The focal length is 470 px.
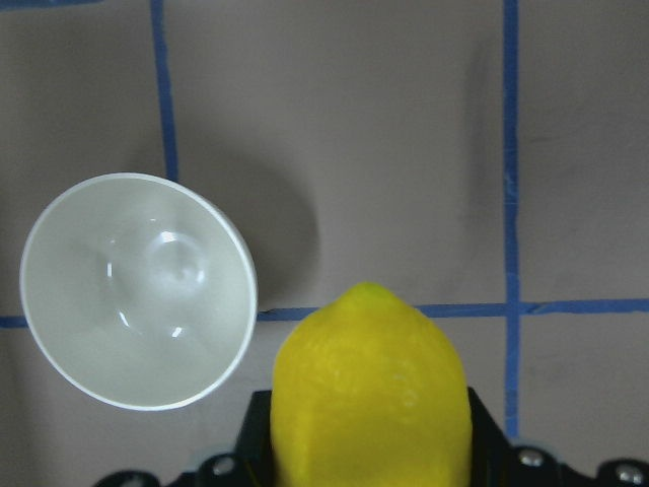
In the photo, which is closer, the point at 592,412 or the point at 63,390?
the point at 592,412

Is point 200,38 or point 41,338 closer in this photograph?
point 41,338

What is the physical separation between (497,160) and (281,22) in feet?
0.579

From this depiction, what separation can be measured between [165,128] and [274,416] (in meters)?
0.264

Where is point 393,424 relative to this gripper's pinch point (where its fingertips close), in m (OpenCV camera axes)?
(0.006, -0.009, -0.033)

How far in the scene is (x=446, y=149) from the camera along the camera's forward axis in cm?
32.8

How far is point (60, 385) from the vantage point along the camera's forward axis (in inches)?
15.21

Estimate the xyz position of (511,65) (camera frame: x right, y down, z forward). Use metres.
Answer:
(0.124, -0.119, 0.315)

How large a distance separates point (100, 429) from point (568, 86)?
44.0 centimetres

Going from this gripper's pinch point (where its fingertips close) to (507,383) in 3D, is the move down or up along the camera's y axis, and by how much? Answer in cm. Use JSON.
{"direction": "down", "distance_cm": 4.6}

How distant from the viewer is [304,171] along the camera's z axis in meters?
0.339

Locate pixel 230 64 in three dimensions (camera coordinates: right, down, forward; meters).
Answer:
(-0.067, -0.126, 0.331)

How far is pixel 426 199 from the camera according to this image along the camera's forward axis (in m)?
0.334

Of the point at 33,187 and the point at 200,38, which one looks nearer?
the point at 200,38

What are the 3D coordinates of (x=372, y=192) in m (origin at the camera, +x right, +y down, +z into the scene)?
(0.033, -0.037, 0.337)

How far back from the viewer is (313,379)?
136 millimetres

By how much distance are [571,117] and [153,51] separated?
0.961 feet

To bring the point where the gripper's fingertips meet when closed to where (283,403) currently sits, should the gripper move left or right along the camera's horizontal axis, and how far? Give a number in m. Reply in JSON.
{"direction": "left", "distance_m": 0.024}

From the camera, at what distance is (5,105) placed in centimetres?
35.0

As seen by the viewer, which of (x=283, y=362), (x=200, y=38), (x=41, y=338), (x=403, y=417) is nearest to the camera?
(x=403, y=417)

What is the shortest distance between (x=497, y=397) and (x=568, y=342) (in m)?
0.065

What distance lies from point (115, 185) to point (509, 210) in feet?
0.865

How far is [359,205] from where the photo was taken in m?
0.339

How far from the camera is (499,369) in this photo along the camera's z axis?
1.146 feet

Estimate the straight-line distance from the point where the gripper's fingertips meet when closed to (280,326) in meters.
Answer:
0.207

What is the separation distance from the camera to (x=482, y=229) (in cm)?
33.4

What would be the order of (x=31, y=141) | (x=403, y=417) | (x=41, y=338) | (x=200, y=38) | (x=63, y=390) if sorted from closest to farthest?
1. (x=403, y=417)
2. (x=41, y=338)
3. (x=200, y=38)
4. (x=31, y=141)
5. (x=63, y=390)
